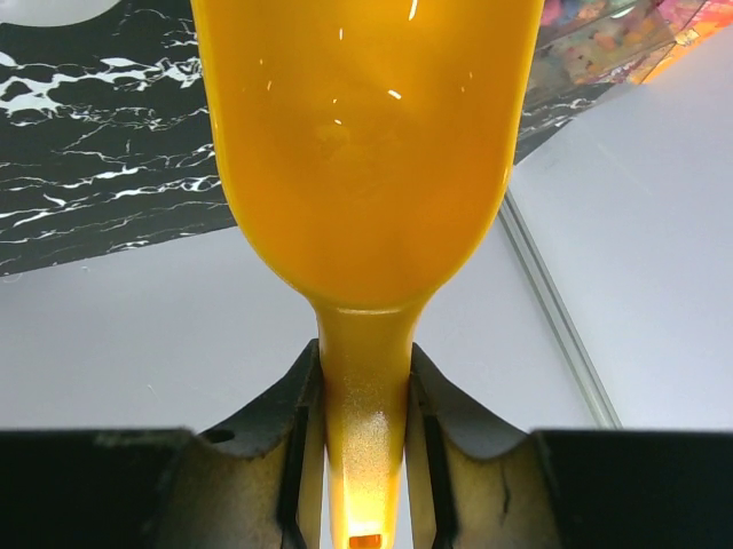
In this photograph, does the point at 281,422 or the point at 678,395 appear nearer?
the point at 281,422

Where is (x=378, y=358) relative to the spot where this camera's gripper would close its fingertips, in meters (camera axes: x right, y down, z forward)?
(0.004, 0.000, -0.041)

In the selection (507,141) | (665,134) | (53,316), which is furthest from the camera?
(665,134)

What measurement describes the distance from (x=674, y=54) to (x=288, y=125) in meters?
0.572

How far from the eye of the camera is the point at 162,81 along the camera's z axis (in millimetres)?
271

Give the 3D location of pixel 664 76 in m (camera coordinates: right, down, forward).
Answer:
(0.344, -0.239, 0.519)

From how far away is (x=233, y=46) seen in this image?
82 millimetres

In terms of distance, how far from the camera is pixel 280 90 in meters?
0.085

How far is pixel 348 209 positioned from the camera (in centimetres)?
9.5

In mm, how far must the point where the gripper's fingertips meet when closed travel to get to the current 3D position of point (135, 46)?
213

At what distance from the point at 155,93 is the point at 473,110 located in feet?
0.847

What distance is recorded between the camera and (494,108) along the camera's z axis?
8.9 cm

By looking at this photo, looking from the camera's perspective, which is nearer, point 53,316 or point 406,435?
point 406,435

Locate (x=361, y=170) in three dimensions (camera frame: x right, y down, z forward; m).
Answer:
(-0.002, -0.022, 0.092)

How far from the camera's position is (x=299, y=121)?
0.088 m

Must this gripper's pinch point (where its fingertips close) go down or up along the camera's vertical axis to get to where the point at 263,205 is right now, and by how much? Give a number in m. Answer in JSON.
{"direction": "up", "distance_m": 0.035}

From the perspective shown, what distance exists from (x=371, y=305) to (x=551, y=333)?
68.6cm

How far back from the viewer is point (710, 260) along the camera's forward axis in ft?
1.717

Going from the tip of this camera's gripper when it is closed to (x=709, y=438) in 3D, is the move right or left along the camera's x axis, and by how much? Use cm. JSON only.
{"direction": "right", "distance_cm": 2.7}

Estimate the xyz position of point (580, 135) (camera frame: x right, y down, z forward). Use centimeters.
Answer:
(29.5, -20.4, 62.8)

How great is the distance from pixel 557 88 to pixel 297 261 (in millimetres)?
483

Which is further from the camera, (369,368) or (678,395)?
(678,395)

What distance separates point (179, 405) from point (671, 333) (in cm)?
61.6

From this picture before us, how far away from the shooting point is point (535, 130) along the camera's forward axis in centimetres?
61.6

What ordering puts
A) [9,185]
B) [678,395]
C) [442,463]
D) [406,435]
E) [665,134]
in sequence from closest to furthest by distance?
[442,463] → [406,435] → [9,185] → [665,134] → [678,395]

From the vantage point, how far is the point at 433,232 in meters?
0.097

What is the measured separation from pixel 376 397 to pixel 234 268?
1.547 ft
